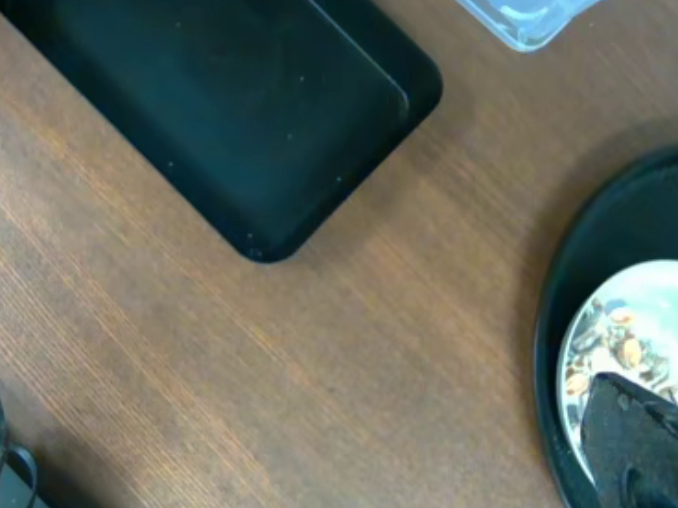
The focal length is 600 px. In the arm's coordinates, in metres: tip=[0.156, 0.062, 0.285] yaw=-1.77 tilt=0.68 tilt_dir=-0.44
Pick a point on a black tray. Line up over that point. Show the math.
Black tray: pixel (255, 76)
Where the gripper would land: (209, 342)
Error right in the image ≈ 0.026 m
Error up in the image ≈ 0.185 m
Image right, in the arm's axes = (cos(yaw), sin(yaw)) = (cos(-1.77), sin(-1.77)) = (-0.198, -0.980)
Image up, in the arm's axes = (-sin(yaw), cos(yaw)) = (0.980, -0.198)
Move = error right × image right + error up × image up = 0.026 × (-0.198, -0.980) + 0.185 × (0.980, -0.198) = (0.176, -0.062) m
Goal = tip + move = (0.156, 0.062) + (0.176, -0.062) = (0.332, 0.000) m
Length of the move = √(0.176² + (-0.062)²) = 0.187 m
Lined up already (within 0.02 m)? 0.187 ≥ 0.02, so no
